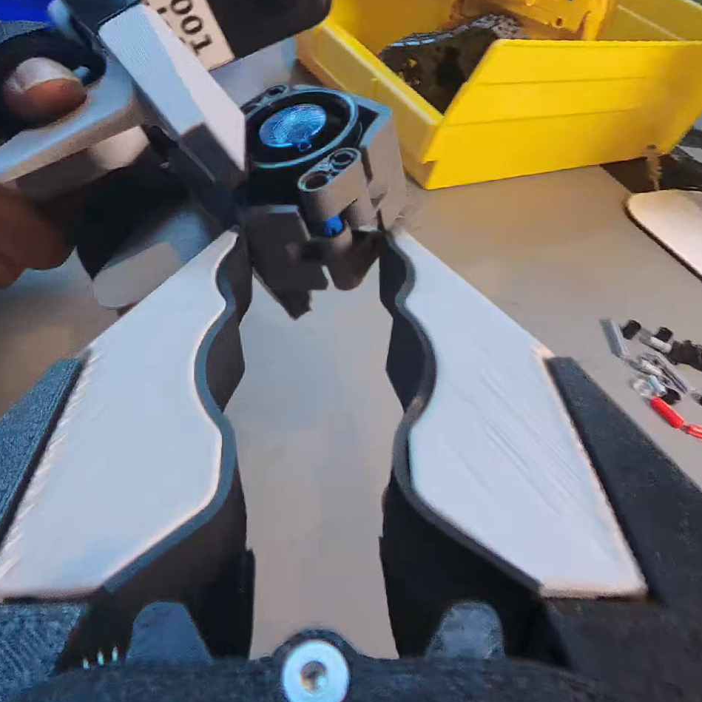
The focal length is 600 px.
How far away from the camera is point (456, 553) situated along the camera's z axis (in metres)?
0.071

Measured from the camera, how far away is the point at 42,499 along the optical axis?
72 mm

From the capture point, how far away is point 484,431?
0.083m

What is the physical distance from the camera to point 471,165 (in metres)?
0.373

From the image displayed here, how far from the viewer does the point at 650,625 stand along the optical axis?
6.4 cm

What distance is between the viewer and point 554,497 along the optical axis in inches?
2.97

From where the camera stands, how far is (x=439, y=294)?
10.9cm

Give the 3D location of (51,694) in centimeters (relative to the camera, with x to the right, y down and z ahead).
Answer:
(-2.5, 2.8, 5.2)

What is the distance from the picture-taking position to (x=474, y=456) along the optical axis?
80 mm

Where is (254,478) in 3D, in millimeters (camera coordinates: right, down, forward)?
(-35, 44, 218)

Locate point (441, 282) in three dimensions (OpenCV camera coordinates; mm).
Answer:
(17, -14, 112)

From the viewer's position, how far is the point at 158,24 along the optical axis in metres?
0.136
